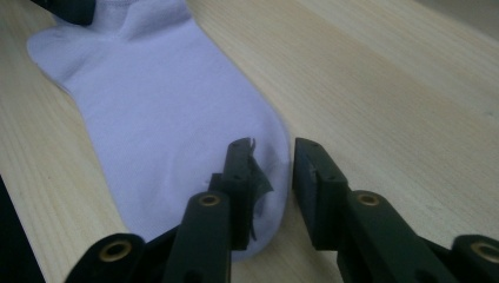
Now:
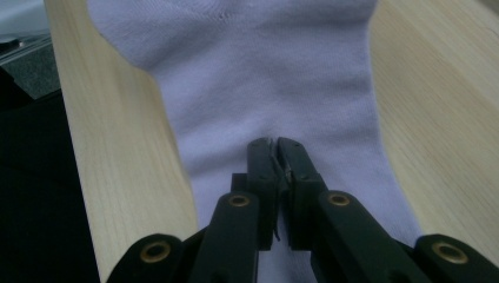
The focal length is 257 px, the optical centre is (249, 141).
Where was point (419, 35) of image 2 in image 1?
out of view
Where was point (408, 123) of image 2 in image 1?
[232, 22]
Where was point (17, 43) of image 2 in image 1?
out of view
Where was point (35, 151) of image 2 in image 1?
out of view
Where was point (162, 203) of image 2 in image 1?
[56, 129]
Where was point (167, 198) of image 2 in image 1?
[60, 125]
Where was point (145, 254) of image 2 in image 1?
on the gripper
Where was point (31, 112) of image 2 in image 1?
out of view
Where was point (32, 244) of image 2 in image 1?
out of view
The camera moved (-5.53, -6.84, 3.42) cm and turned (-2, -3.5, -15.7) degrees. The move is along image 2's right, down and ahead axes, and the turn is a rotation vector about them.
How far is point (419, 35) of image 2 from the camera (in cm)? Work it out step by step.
In image 1: out of view, so can't triangulate
Depth ≈ 13.7 cm
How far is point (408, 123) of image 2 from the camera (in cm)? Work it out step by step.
In image 1: (232, 22)
Lens distortion: small
Corrected for the turn = (232, 22) rotated by (2, 3.5, 15.7) degrees = (282, 13)
Parallax in x = 282 - 408 = -126 px
Pixels from centre = 282 - 249 = 33 px
Depth = (focal length * move right - pixels from centre * move ahead) / parallax = (257 * (-5.53) - 33 * 3.42) / (-126) = (-1421.21 - 112.86) / (-126) = -1534.07 / (-126) = 12.2 cm
